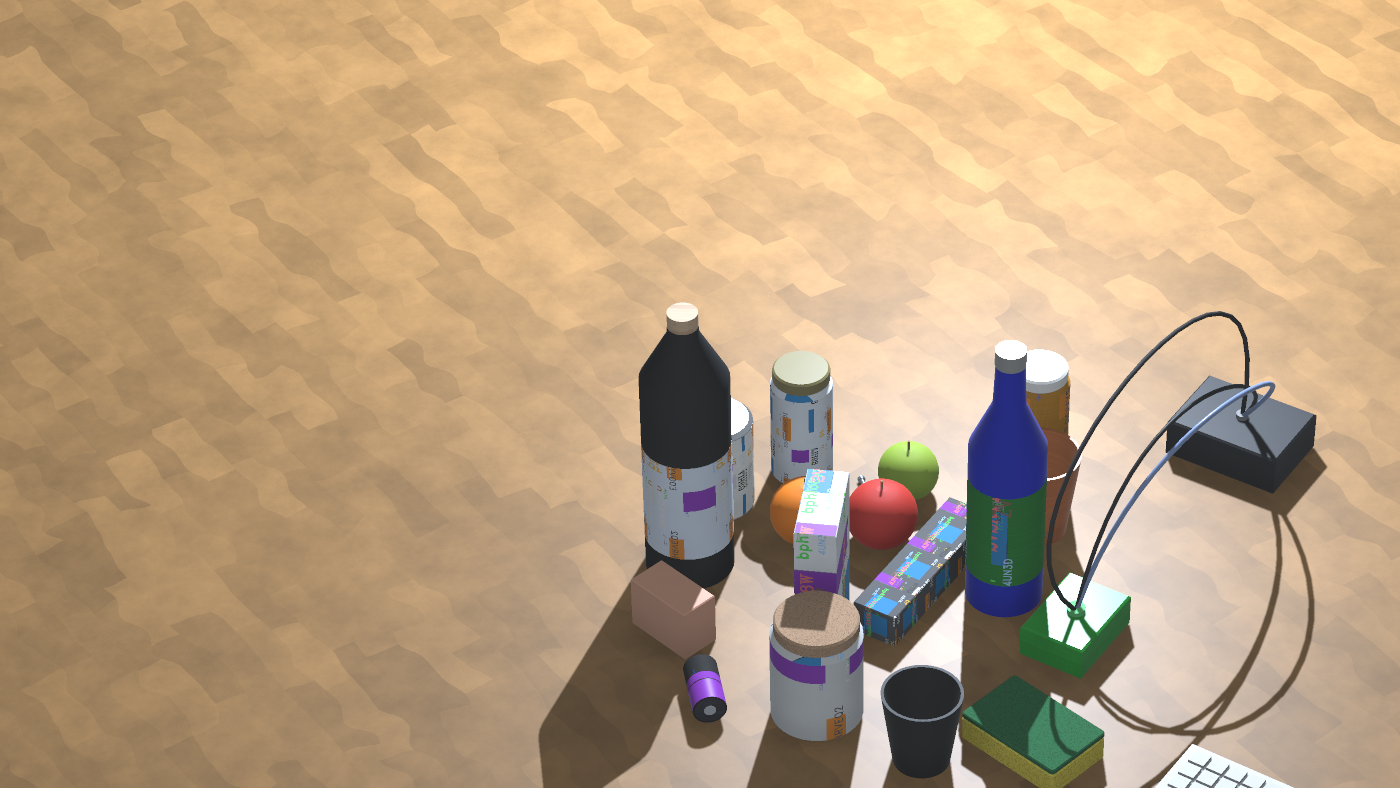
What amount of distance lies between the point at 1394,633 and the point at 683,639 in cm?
68.7

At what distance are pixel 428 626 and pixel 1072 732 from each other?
25.39 inches

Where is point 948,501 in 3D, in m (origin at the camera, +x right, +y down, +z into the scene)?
(0.247, 0.107, 4.122)

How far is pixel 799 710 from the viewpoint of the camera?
3883 millimetres

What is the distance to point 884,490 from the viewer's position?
4092 mm

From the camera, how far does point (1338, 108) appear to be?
4702mm

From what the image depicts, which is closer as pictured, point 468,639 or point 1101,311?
point 468,639

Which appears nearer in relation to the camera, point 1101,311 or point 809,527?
point 809,527

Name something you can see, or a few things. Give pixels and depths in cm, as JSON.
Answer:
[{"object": "jar", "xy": [816, 666], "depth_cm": 384.3}, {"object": "sponge", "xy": [1033, 734], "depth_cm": 386.4}]

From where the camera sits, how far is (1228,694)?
12.954 feet

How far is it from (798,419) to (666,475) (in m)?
0.199

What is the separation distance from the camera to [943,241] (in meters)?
4.522

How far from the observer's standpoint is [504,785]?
387.4 cm

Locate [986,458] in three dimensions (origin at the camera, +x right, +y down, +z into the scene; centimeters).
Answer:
(27.1, 6.1, 393.0)

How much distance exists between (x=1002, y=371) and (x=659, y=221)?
77.3 centimetres

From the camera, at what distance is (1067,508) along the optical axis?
4103 mm

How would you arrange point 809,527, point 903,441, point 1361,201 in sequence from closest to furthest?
point 809,527, point 903,441, point 1361,201

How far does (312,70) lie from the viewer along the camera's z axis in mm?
4809
